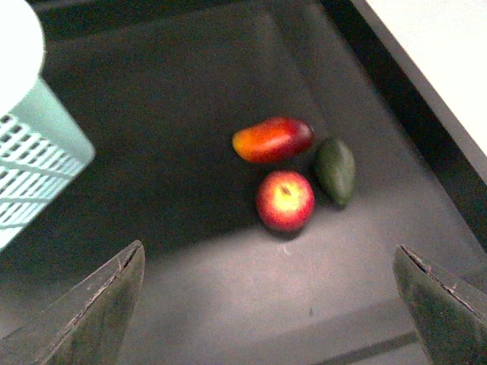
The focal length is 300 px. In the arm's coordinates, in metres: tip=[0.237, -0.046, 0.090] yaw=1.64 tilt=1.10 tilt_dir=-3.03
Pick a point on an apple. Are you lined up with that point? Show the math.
Apple: pixel (284, 199)
Going straight down, the gripper lands at: (266, 348)
Error right in the picture ≈ 0.028 m
Error up in the picture ≈ 0.159 m
Picture right, in the arm's axes = (cos(yaw), sin(yaw)) = (cos(1.64), sin(1.64)) = (-0.069, 0.998)
Picture up, in the arm's axes = (-sin(yaw), cos(yaw)) = (-0.998, -0.069)
Move = error right × picture right + error up × picture up = 0.028 × (-0.069, 0.998) + 0.159 × (-0.998, -0.069) = (-0.161, 0.017) m
Target = tip + move = (0.237, -0.046) + (-0.161, 0.017) = (0.076, -0.029) m
Length of the move = √((-0.161)² + 0.017²) = 0.162 m
Lined up (within 0.02 m)? 0.162 ≥ 0.02, so no
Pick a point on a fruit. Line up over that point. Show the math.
Fruit: pixel (278, 138)
Going straight down, the gripper lands at: (266, 348)
Error right in the picture ≈ 0.025 m
Error up in the picture ≈ 0.270 m
Picture right, in the arm's axes = (cos(yaw), sin(yaw)) = (cos(1.64), sin(1.64)) = (-0.069, 0.998)
Picture up, in the arm's axes = (-sin(yaw), cos(yaw)) = (-0.998, -0.069)
Move = error right × picture right + error up × picture up = 0.025 × (-0.069, 0.998) + 0.270 × (-0.998, -0.069) = (-0.271, 0.006) m
Target = tip + move = (0.237, -0.046) + (-0.271, 0.006) = (-0.034, -0.040) m
Length of the move = √((-0.271)² + 0.006²) = 0.271 m
Lined up already (within 0.02 m)? 0.271 ≥ 0.02, so no
